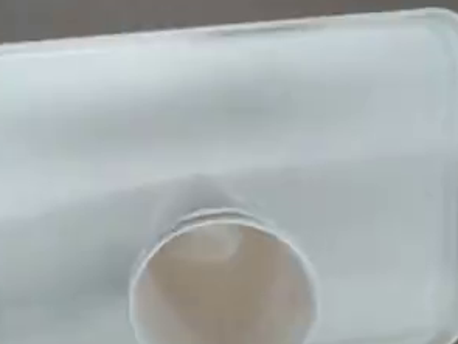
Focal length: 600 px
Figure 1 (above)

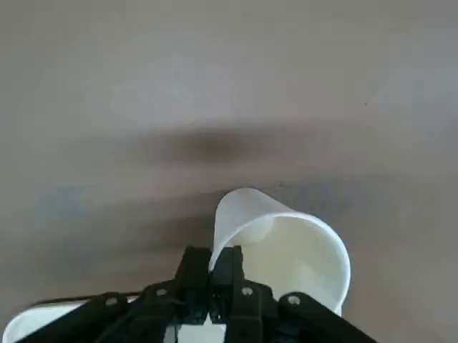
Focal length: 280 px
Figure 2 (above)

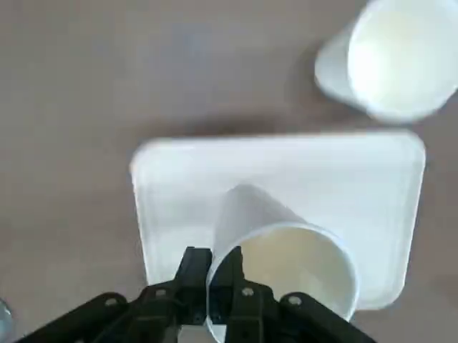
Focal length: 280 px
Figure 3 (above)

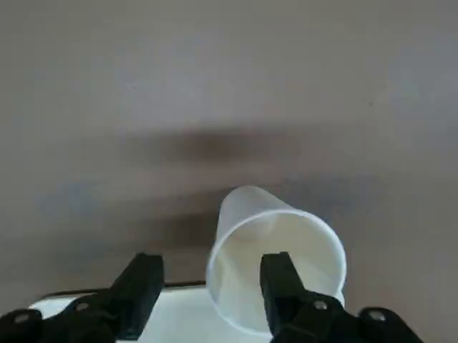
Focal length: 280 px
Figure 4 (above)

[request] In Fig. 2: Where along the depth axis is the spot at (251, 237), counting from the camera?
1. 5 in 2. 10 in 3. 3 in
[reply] 2
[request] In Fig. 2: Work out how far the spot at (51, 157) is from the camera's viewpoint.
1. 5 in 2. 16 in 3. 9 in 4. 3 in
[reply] 3
